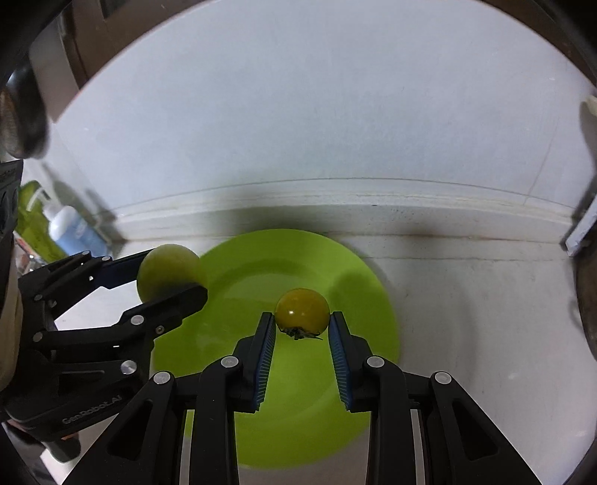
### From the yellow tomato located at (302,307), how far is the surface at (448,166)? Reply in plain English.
roughly 184 millimeters

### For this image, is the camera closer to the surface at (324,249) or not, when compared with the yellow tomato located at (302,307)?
Nope

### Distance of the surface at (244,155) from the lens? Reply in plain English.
Estimated at 195 millimeters.

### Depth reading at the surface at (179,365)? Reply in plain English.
About 175 millimeters from the camera.

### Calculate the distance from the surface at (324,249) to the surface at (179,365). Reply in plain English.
That's roughly 179 millimeters.

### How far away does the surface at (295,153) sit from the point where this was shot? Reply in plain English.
Maybe 190 millimeters.

